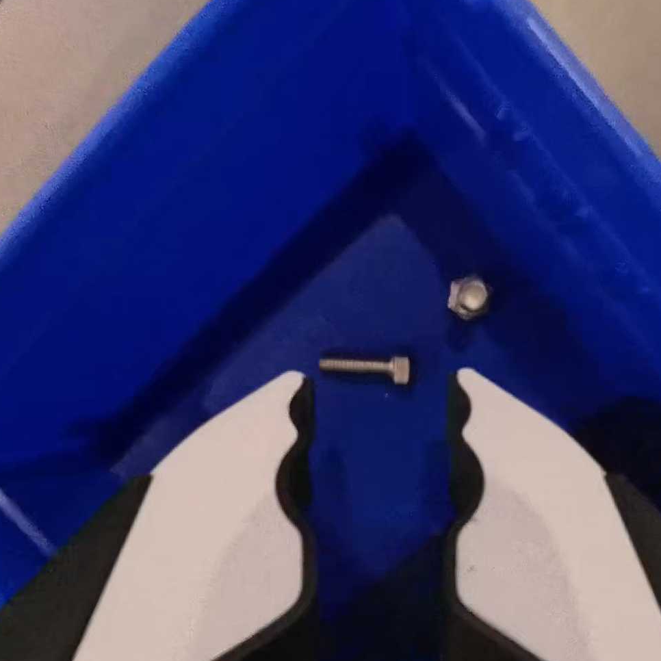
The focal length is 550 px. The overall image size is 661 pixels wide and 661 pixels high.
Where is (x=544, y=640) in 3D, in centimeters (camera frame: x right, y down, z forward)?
(2.6, 3.8, 5.9)

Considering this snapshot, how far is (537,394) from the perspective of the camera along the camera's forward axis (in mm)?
204

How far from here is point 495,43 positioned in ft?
0.401

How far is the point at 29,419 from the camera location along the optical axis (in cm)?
19.1

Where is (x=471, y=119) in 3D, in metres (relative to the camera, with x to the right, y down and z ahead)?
(0.040, -0.055, 0.158)

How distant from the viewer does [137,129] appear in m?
0.128

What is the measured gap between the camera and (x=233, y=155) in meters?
0.157

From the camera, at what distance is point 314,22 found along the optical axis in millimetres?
137

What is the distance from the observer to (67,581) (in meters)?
0.074

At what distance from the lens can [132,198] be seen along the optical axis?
0.472 ft

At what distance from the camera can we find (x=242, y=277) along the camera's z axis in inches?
8.77
